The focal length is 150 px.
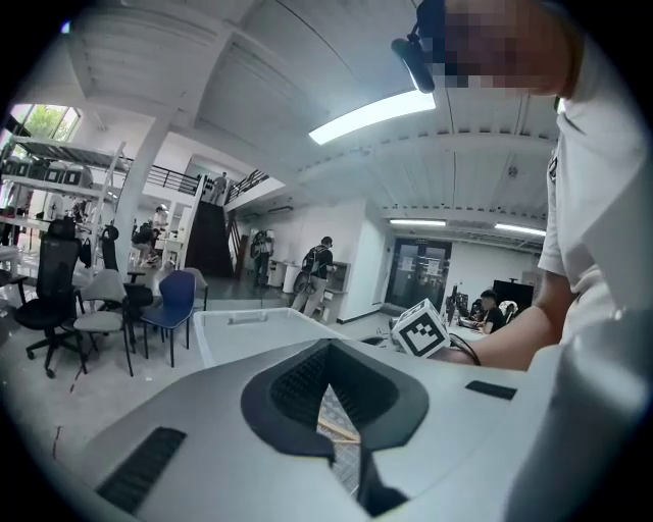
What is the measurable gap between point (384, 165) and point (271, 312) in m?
2.536

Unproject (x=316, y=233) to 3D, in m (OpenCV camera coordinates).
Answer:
(-0.219, -0.711, 3.902)

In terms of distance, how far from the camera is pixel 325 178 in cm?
282.0

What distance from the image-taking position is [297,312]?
702 millimetres

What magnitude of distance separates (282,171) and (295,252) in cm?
221.4

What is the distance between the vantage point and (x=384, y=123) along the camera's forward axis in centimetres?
134.0

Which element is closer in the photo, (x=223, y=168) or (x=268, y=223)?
(x=268, y=223)

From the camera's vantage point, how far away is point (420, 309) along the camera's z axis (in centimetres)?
19.8

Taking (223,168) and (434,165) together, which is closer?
(434,165)

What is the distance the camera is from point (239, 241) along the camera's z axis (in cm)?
441.2

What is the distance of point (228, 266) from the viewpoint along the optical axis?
171.23 inches

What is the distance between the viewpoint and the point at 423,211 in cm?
301.5

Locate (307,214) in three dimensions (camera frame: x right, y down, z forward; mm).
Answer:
(-497, -1322, 4188)

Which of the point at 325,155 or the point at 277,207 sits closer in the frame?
the point at 325,155

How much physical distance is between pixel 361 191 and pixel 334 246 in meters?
1.372

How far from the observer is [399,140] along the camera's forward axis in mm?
1513

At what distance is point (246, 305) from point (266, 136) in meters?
2.845

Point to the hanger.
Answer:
(336, 428)
